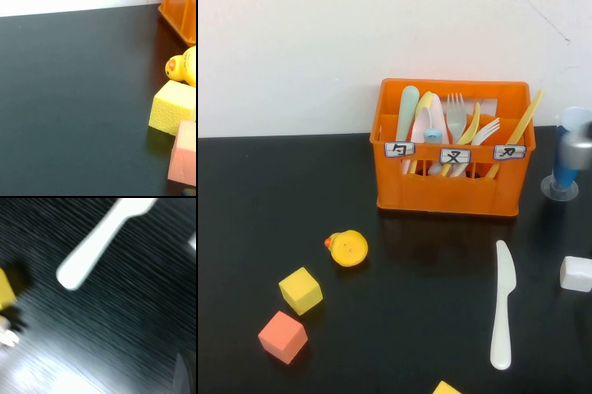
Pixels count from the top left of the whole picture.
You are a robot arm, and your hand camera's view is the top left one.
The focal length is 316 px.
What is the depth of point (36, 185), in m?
0.245
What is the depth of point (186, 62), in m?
0.324
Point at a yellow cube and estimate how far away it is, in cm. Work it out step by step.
Location: (176, 106)
Endpoints: (167, 132), (183, 83)
Size in pixels = sqrt((183 - 167)^2 + (132 - 83)^2) = 52 px
True size: about 4.7 cm
Distance from the camera = focal length * true size / size in pixels = 316 * 4.7 / 52 = 28.6 cm
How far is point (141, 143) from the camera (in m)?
0.279
